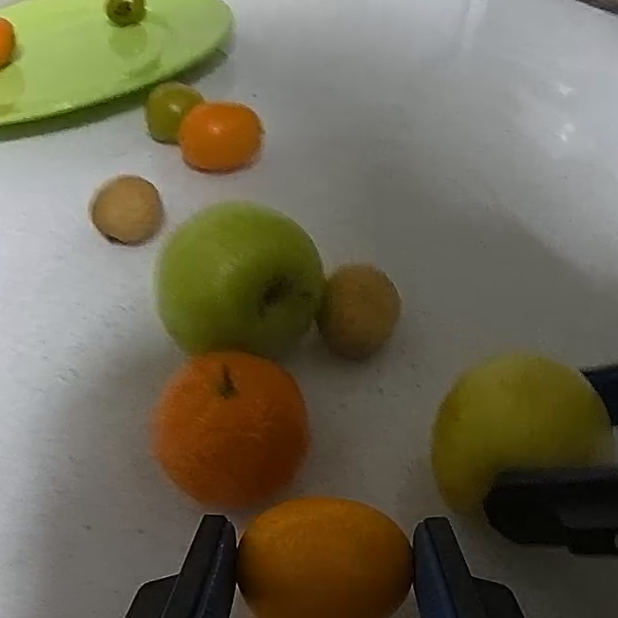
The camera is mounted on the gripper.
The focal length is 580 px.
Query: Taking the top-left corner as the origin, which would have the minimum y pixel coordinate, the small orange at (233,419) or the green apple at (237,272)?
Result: the green apple
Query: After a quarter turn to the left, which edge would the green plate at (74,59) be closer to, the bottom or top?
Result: bottom
